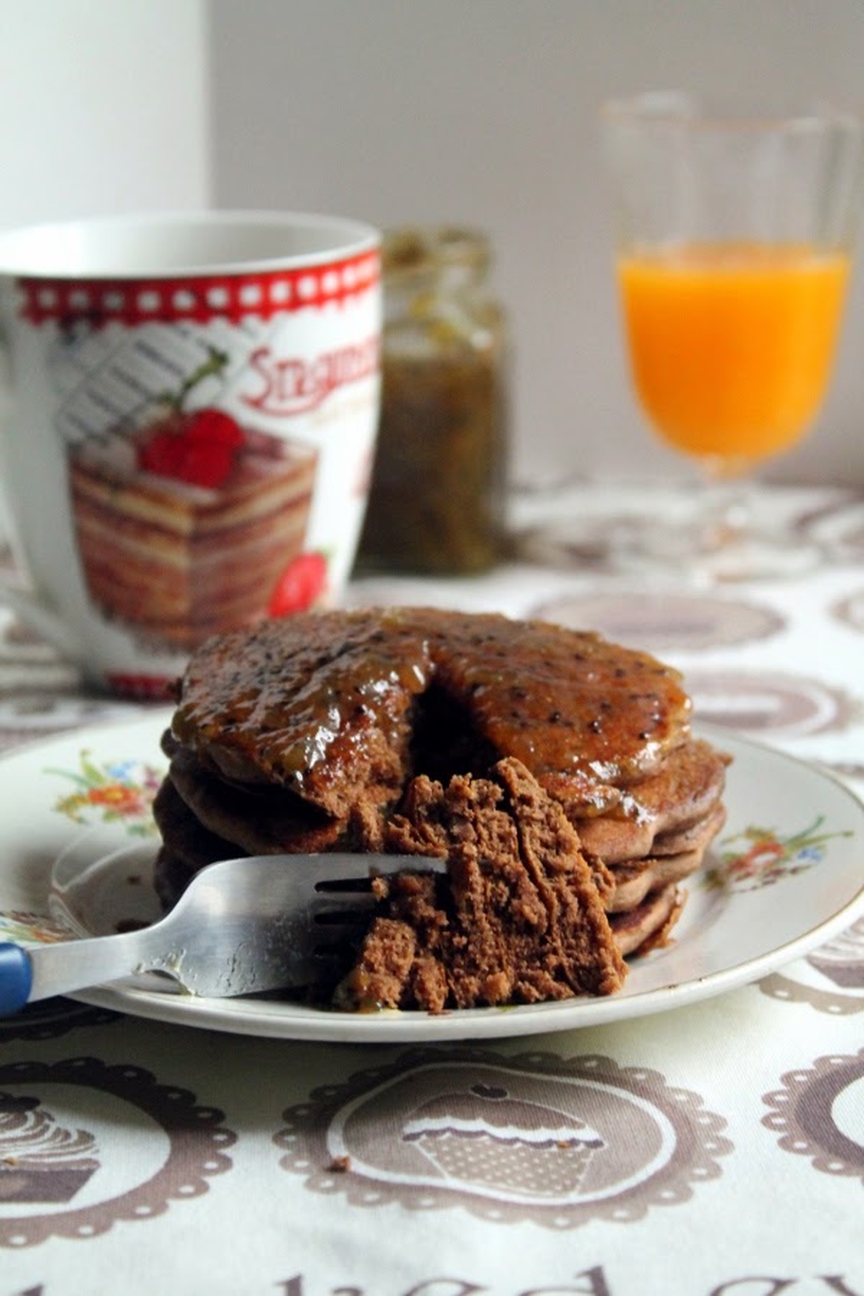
> Who's farther from the camera here, the glass stem or the chocolate pancake located at column 441, row 726?
Probably the glass stem.
> Who's farther from the camera here, the point at column 41, row 1044 or the glass jar?
Probably the glass jar.
> distance camera the point at column 598, row 45
The point at column 598, row 45 sits about 33.2 in away.
> Work out how far the point at column 41, row 1044 is from the chocolate pancake located at column 441, row 726.
About 3.9 in, straight-line.
> What's the z-distance of the point at column 641, row 264 from the camera?
Estimated at 30.2 in.
> In this picture, how far from the camera is the point at column 663, row 195?
30.1 in, roughly.
